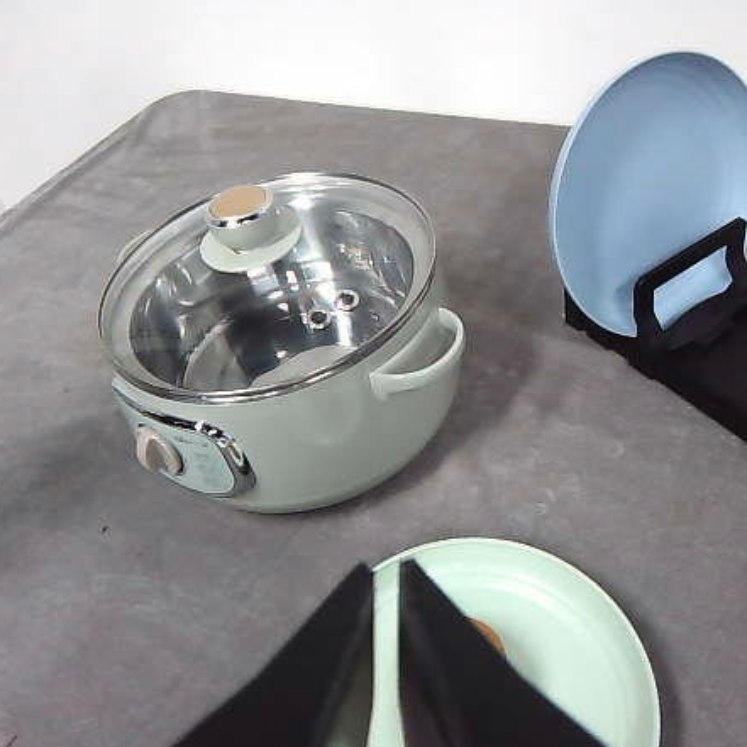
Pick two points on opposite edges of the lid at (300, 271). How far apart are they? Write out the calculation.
Actual size ~ 23.4 cm
Edge pixels: (111, 357), (425, 216)
Apparent size = sqrt((425 - 111)**2 + (357 - 216)**2) = 344 px
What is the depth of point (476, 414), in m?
0.589
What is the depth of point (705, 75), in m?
0.540
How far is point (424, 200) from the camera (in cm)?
80.2
